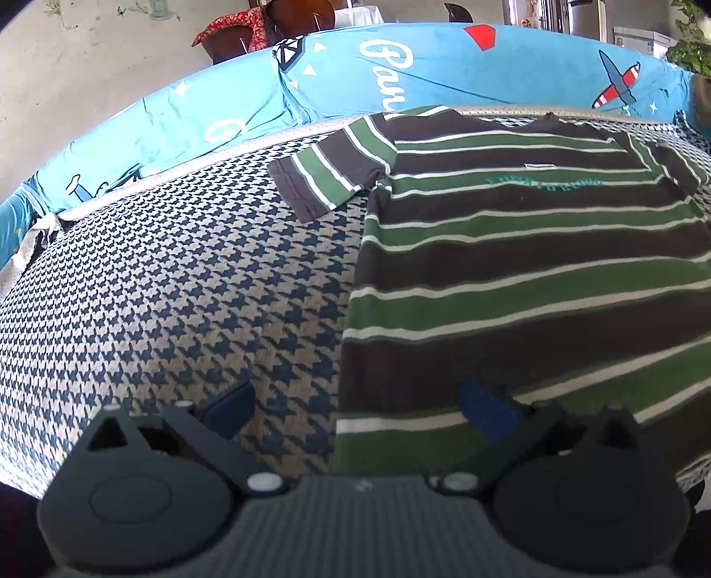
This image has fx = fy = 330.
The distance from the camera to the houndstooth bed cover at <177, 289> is 11in.
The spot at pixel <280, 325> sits 8in from the camera.
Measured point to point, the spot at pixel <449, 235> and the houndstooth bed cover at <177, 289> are 9in apart.
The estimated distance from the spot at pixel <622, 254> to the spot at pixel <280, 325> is 10in.
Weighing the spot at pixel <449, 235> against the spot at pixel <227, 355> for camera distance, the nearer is the spot at pixel <227, 355>.
